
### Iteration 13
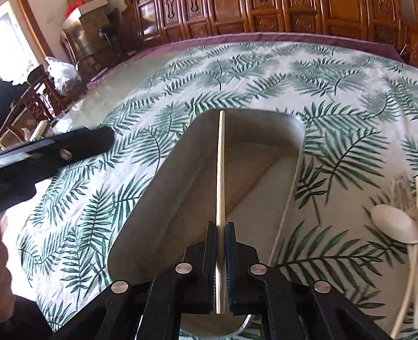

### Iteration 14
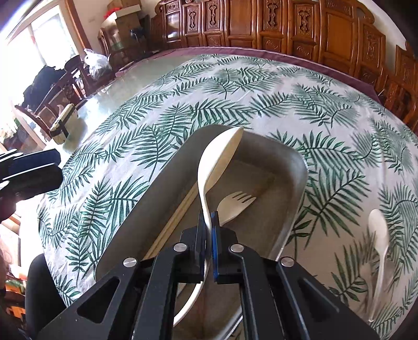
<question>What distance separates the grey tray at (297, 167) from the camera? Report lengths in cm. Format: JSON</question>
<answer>{"value_cm": 14}</answer>
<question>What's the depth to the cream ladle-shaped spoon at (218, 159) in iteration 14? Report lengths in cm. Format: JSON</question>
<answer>{"value_cm": 12}</answer>
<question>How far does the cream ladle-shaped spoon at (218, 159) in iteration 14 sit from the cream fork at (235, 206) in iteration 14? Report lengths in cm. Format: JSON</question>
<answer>{"value_cm": 7}</answer>
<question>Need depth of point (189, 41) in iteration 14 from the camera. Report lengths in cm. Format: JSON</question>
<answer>{"value_cm": 108}</answer>
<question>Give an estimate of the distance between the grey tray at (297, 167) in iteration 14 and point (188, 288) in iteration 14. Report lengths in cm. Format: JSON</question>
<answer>{"value_cm": 16}</answer>
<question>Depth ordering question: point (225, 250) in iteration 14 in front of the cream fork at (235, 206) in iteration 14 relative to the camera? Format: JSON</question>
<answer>{"value": true}</answer>
